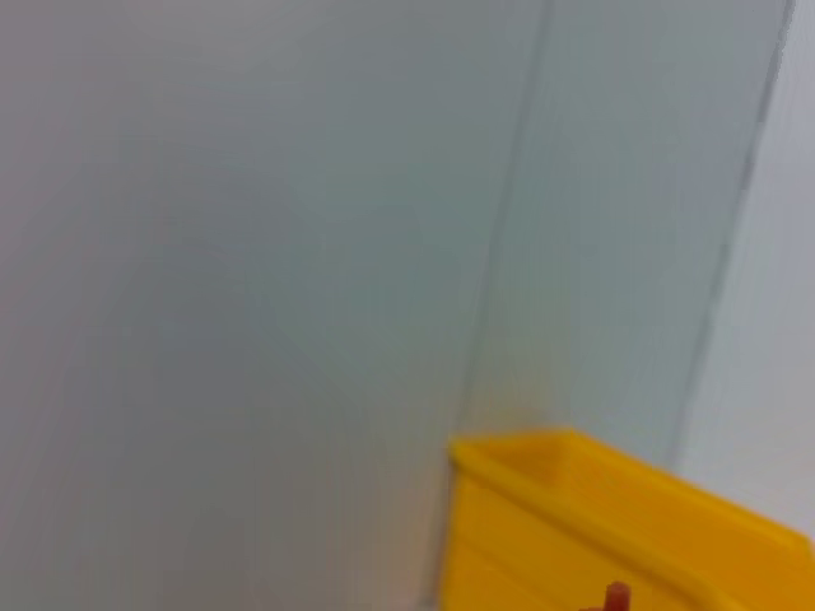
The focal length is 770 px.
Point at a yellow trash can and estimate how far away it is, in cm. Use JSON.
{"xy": [599, 536], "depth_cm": 43.9}
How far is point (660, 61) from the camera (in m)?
0.600
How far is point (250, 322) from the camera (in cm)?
37.1
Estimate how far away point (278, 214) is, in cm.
36.7
